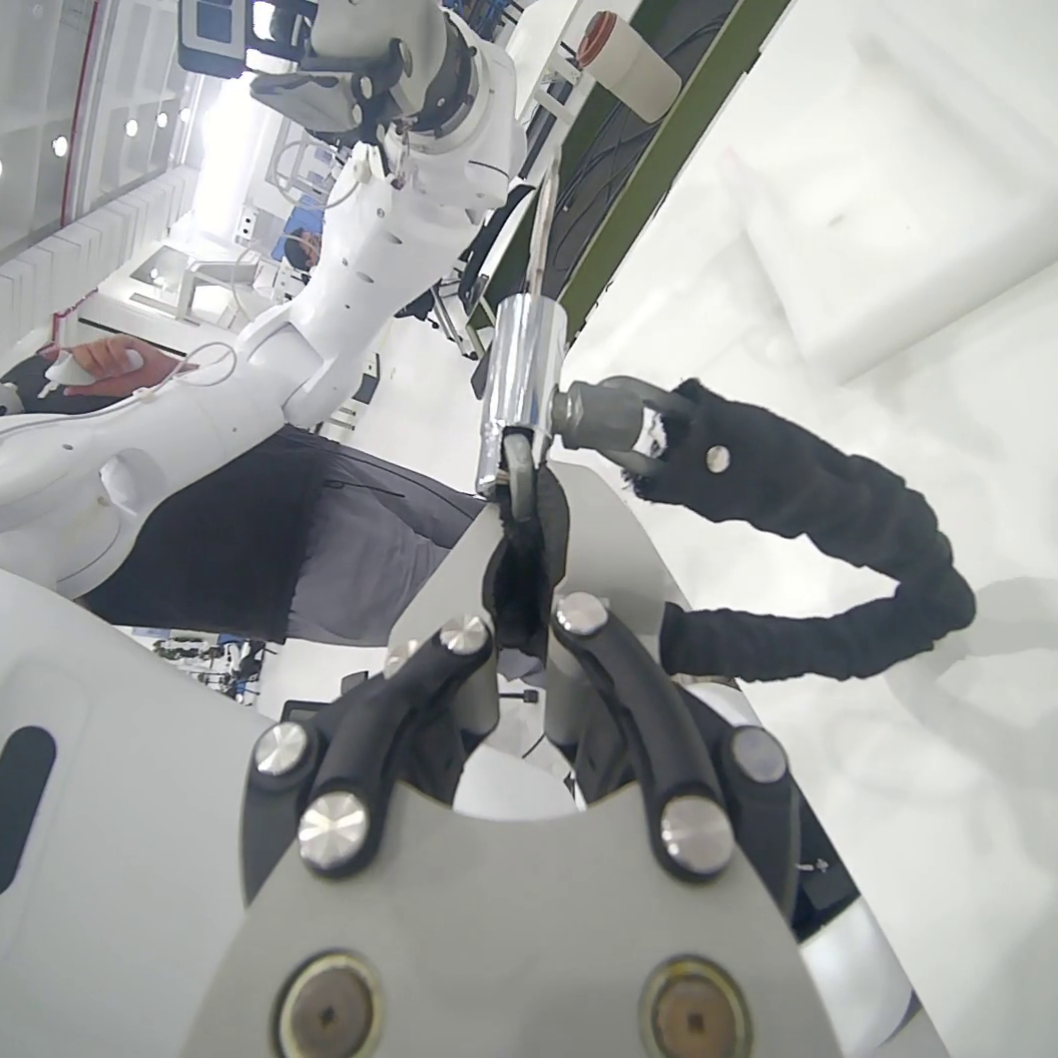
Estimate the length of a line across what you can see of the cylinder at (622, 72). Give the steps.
True size ≈ 7.9 cm
Endpoints: (609, 89), (647, 43)
Apparent size = √((647 - 609)² + (89 - 43)²) = 60 px
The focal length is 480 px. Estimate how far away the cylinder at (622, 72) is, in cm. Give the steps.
Depth = focal length × true size / apparent size = 480 × 7.9 / 60 = 63.2 cm
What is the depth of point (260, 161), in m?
4.863
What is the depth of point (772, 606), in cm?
34.3
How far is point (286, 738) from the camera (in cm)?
6.7
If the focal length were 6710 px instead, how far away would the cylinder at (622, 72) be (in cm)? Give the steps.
Depth = focal length × true size / apparent size = 6710 × 7.9 / 60 = 883.5 cm
